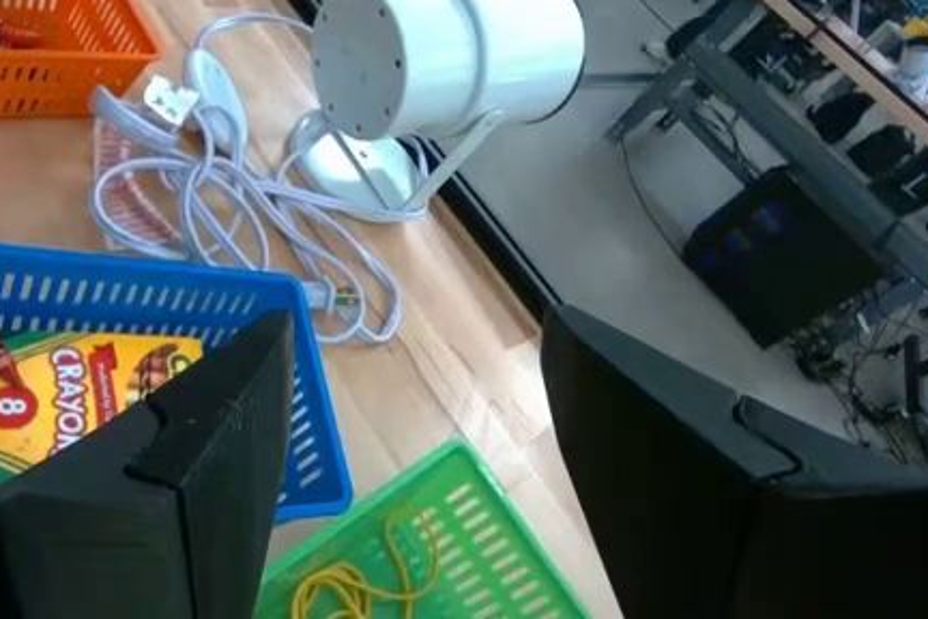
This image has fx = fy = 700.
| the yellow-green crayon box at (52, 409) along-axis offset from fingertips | 124 millimeters |
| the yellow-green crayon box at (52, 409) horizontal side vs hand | Left |
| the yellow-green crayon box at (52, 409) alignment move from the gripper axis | 129 millimeters to the left, 98 millimeters down |
